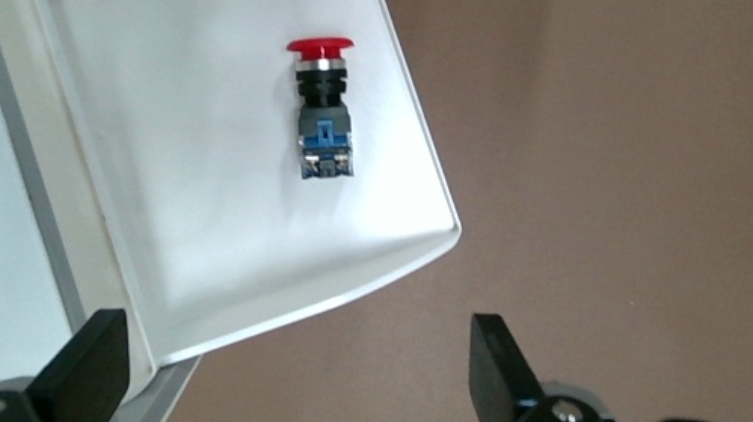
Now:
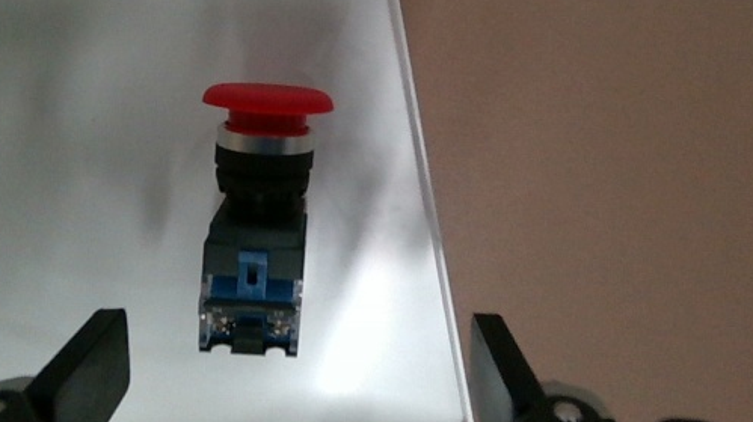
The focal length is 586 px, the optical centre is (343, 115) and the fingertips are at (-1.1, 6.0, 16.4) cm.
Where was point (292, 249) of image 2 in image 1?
[344, 116]
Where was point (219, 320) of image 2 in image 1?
[310, 162]
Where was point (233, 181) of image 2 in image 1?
[308, 86]
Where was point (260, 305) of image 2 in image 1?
[331, 149]
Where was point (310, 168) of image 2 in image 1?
[346, 77]
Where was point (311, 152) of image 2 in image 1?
[345, 69]
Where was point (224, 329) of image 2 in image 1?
[313, 167]
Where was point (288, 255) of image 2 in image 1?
[342, 120]
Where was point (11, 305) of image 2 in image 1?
[190, 168]
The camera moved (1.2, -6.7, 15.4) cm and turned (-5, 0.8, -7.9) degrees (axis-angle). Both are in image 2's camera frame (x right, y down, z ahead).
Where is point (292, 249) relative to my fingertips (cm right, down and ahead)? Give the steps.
In image 1: (344, 116)
Lens distortion: small
With the camera's turn undone = (344, 116) rotated by (5, -0.8, 7.9) degrees = (339, 64)
Disparity in y = 64 - 249 = -185 px
Pixels from centre = 64 - 115 = -51 px
Depth = (focal length * move down - pixels from centre * move ahead) / disparity = (586 * (-6.7) - (-51) * 15.4) / (-185) = (-3926.2 - (-785.4)) / (-185) = -3140.8 / (-185) = 17.0 cm
Right of the camera = (x - centre x) * depth / focal length = (292 - 343) * 17.0 / 586 = -1.5 cm
Down from the camera = (y - centre y) * depth / focal length = (249 - 115) * 17.0 / 586 = 3.9 cm
Offset = (right, down, depth) - fingertips = (-1.5, 3.9, 17.0) - (-1.1, 6.0, 16.4) = (-0.4, -2.1, 0.6) cm
Between the fingers? no
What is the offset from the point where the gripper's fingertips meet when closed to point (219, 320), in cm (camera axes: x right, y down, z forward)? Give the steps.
In image 1: (310, 162)
Lens distortion: small
With the camera's turn undone = (310, 162) rotated by (5, -0.8, 7.9) degrees = (299, 105)
Disparity in y = 105 - 320 = -215 px
Pixels from centre = 105 - 115 = -10 px
Depth = (focal length * move down - pixels from centre * move ahead) / disparity = (586 * (-6.7) - (-10) * 15.4) / (-215) = (-3926.2 - (-154)) / (-215) = -3772.2 / (-215) = 17.5 cm
Right of the camera = (x - centre x) * depth / focal length = (219 - 343) * 17.5 / 586 = -3.7 cm
Down from the camera = (y - centre y) * depth / focal length = (320 - 115) * 17.5 / 586 = 6.1 cm
Offset = (right, down, depth) - fingertips = (-3.7, 6.1, 17.5) - (-1.1, 6.0, 16.4) = (-2.6, 0.1, 1.1) cm
Between the fingers? maybe
